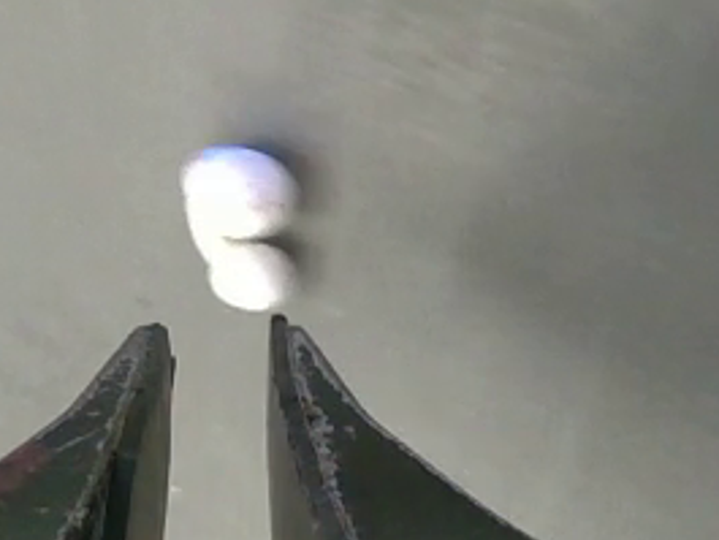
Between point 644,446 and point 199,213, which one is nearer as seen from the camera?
point 644,446

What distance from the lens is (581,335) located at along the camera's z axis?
158mm

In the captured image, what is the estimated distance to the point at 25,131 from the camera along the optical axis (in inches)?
8.76

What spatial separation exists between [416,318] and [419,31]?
0.047 meters

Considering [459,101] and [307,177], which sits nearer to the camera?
[459,101]

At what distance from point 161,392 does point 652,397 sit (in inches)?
2.77

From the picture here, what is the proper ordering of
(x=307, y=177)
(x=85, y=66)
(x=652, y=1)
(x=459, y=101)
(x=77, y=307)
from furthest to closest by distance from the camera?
1. (x=77, y=307)
2. (x=85, y=66)
3. (x=307, y=177)
4. (x=459, y=101)
5. (x=652, y=1)

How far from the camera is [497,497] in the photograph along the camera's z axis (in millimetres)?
178

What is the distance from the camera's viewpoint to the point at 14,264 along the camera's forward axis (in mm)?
242

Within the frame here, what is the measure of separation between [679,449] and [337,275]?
6.0cm

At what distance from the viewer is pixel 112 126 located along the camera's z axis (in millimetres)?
205

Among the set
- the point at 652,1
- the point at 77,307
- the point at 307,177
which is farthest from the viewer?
the point at 77,307

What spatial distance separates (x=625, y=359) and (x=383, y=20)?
0.198 feet

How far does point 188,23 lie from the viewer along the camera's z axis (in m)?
0.184

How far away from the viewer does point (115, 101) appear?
20.2cm

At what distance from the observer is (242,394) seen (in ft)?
0.683

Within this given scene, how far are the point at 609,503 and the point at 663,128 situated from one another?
58 millimetres

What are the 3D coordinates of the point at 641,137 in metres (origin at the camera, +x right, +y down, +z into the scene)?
(0.036, -0.018, 0.142)

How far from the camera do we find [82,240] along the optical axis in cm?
22.3

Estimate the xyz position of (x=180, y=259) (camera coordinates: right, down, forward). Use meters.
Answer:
(-0.035, -0.002, 0.206)

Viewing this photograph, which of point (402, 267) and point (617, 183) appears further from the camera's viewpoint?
point (402, 267)

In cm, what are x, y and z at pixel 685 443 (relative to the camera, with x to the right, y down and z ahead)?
(4.5, 2.4, 15.4)

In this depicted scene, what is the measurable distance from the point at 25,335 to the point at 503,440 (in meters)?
0.127
